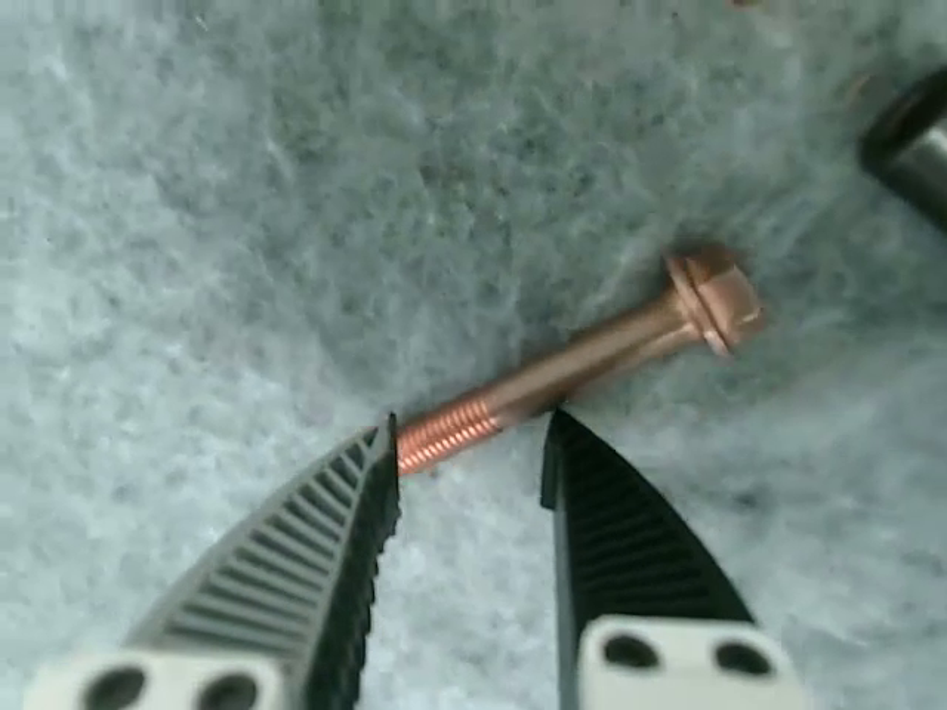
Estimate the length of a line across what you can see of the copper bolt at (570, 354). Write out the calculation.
Actual size: about 6.7 cm
Endpoints: (441, 404), (751, 285)
Apparent size = sqrt((751 - 441)^2 + (404 - 285)^2) = 332 px
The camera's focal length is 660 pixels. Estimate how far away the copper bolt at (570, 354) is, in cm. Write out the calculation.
Depth = focal length * actual size / apparent size = 660 * 6.7 / 332 = 13.3 cm
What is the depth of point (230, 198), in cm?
14.2
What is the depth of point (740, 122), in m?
0.122
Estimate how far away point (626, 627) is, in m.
0.077
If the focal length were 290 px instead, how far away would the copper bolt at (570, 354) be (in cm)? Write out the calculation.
Depth = focal length * actual size / apparent size = 290 * 6.7 / 332 = 5.9 cm
